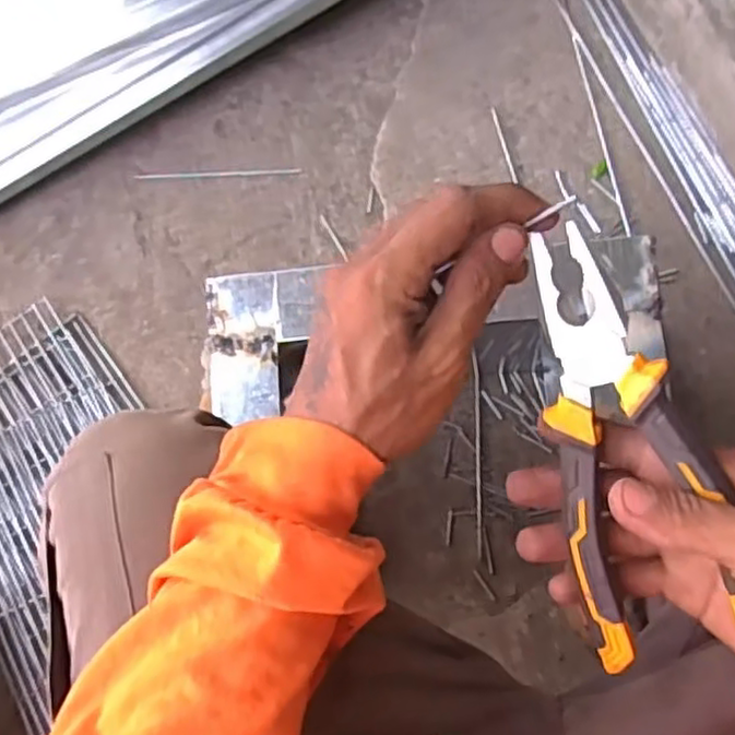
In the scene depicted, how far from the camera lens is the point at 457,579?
2.573 ft

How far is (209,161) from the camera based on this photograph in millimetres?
921

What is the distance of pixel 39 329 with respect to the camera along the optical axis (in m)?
0.885

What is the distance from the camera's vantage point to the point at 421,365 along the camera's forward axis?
0.997ft

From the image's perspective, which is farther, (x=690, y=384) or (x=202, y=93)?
(x=202, y=93)

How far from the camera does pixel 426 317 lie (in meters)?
0.313

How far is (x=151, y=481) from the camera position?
0.331 m

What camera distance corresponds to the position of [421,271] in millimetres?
303

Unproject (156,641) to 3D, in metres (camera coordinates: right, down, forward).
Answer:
(-0.084, 0.109, 0.284)

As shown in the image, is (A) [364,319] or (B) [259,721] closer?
(B) [259,721]

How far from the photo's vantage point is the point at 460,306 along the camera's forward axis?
311 millimetres

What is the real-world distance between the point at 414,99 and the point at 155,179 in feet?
1.070

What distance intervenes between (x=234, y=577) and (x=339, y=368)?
93 millimetres

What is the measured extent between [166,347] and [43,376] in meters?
0.150

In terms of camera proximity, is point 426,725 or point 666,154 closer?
point 426,725

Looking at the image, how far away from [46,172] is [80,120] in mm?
77

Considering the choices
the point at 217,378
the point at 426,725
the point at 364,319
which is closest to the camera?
the point at 364,319

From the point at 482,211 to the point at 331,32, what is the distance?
736mm

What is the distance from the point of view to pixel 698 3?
80.3cm

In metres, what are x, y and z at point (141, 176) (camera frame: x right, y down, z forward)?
(-0.277, -0.231, 0.925)

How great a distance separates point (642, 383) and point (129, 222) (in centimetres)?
75.5

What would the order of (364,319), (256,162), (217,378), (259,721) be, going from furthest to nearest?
(256,162) → (217,378) → (364,319) → (259,721)

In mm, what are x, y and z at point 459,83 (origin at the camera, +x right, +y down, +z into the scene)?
(107, -333, 915)
